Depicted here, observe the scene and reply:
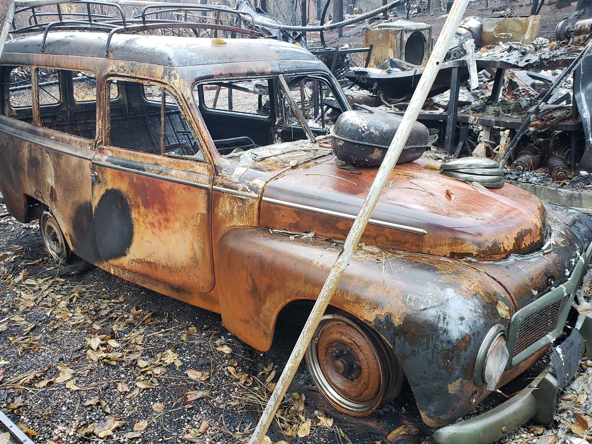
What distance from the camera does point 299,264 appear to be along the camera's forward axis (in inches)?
95.4

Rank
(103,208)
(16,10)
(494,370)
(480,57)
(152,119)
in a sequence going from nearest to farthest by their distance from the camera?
(494,370) → (103,208) → (16,10) → (152,119) → (480,57)

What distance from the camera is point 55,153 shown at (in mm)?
3707

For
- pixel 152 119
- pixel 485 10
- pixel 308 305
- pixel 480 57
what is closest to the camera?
pixel 308 305

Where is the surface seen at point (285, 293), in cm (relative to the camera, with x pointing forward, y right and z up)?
(246, -5, -37)

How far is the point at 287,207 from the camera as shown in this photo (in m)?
2.70

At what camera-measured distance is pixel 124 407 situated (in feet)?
8.95

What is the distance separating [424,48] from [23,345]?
39.2 ft

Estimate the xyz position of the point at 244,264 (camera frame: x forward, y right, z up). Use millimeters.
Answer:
(2634, -288, -233)

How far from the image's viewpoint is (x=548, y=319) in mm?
2446

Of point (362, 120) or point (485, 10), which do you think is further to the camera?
point (485, 10)

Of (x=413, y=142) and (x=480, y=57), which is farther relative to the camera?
(x=480, y=57)

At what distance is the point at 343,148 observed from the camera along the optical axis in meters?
2.83

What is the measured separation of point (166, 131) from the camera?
3.51 meters

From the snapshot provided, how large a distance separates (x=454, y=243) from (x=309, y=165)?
1.06 m

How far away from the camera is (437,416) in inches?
82.1

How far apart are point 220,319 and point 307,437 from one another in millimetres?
1286

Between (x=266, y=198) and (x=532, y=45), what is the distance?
8.84 meters

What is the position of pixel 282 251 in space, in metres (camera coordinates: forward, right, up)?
(2.52, -0.07, -0.16)

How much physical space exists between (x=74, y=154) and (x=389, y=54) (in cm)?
991

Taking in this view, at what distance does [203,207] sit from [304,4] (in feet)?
37.5

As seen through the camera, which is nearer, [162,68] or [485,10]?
[162,68]

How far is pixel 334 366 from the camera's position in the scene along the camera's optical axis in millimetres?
2487
